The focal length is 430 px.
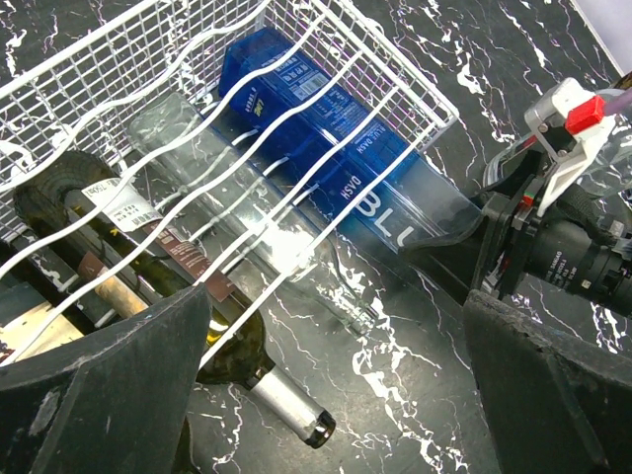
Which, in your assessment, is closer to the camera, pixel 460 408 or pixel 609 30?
pixel 460 408

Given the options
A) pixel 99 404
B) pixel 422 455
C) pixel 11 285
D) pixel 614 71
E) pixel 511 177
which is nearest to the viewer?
pixel 99 404

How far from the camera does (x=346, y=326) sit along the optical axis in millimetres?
404

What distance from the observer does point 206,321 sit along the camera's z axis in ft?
0.491

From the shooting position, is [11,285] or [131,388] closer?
[131,388]

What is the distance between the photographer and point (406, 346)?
1.356 ft

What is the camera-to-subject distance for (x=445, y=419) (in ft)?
1.325

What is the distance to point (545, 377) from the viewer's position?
86 millimetres

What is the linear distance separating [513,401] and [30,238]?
39.4 centimetres

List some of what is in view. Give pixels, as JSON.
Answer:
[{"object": "clear bottle", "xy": [236, 199]}]

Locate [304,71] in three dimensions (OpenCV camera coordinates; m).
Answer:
(-0.009, -0.136, 0.354)

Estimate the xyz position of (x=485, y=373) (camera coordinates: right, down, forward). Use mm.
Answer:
(50, 40, 123)

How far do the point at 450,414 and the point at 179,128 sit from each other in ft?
1.175

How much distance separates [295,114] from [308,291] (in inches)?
5.98

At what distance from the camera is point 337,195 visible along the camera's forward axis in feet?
1.240

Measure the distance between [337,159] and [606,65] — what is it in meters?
0.482

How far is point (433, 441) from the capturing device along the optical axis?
1.299ft

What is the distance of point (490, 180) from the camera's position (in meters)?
0.469
